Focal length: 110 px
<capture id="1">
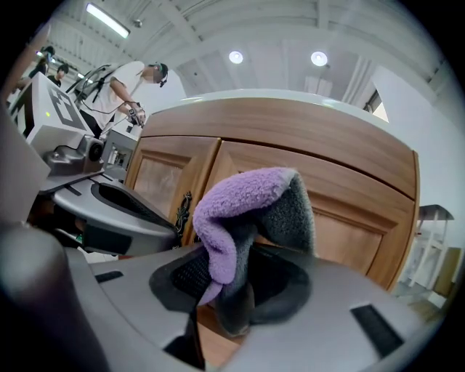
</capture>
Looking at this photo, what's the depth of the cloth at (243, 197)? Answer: 2.2 inches
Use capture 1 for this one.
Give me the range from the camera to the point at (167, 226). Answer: 3.5 inches
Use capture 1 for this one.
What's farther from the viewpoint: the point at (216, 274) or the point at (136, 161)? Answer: The point at (136, 161)
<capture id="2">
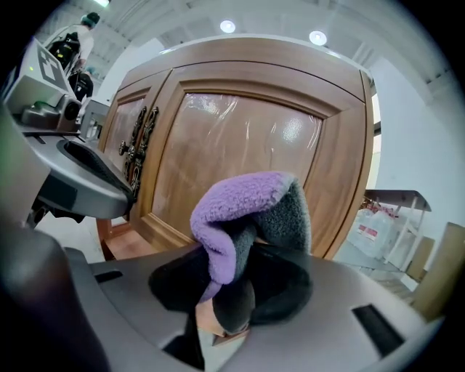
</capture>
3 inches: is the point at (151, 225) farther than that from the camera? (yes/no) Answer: Yes
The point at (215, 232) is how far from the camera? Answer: 2.7 inches
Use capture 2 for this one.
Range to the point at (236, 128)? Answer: 4.0 inches
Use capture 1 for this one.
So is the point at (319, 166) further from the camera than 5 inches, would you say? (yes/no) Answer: No
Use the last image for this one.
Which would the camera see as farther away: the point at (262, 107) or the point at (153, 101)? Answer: The point at (153, 101)
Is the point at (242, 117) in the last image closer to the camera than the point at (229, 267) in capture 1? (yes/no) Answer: No
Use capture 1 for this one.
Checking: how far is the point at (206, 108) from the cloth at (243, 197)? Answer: 6.9 inches
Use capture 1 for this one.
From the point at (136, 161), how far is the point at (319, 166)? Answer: 14.2 inches
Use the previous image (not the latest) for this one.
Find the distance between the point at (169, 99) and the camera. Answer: 103.2 inches
